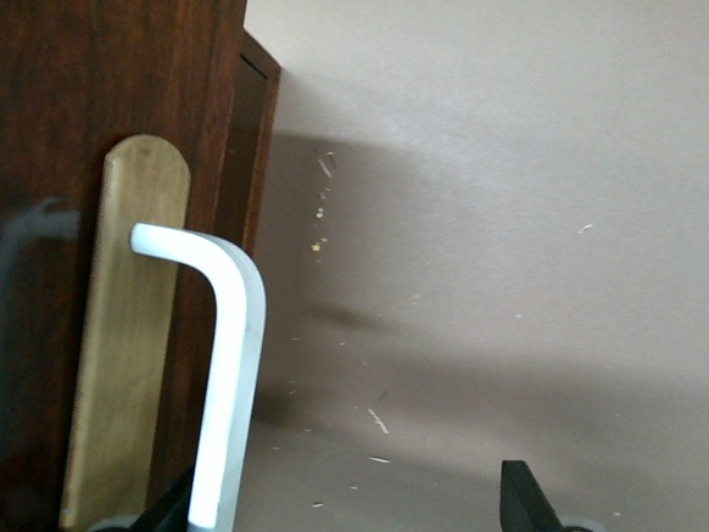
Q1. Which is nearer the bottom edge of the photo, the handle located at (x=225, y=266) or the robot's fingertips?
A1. The robot's fingertips

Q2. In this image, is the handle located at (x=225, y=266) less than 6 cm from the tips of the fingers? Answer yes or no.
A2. No

